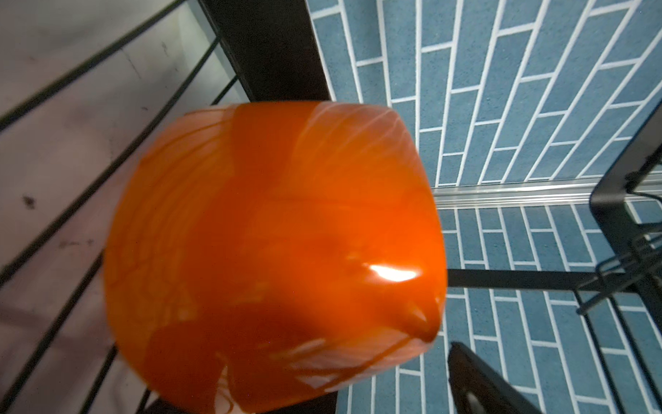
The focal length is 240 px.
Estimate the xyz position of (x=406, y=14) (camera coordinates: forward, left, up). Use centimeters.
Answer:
(27.9, -8.4, 19.9)

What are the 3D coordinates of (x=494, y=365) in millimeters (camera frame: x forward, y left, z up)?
(381, -263, -238)

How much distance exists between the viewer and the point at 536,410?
61mm

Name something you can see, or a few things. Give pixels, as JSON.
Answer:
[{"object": "orange plastic bowl", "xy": [273, 253]}]

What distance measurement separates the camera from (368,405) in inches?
15.91

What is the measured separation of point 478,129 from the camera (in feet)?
1.286

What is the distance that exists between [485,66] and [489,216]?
0.294 m

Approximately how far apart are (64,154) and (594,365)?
60.2 centimetres

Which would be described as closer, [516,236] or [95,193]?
[95,193]

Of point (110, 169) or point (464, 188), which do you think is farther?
point (464, 188)

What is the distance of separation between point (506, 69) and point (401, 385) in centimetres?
46.7

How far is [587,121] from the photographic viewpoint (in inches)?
14.08

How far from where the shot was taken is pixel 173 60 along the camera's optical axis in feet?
0.417

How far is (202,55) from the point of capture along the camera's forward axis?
14.6 centimetres

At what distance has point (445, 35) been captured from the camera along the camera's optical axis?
0.954ft

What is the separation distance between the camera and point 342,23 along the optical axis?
0.968ft

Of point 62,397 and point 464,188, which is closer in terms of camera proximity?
point 62,397

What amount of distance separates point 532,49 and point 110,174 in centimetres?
40.9
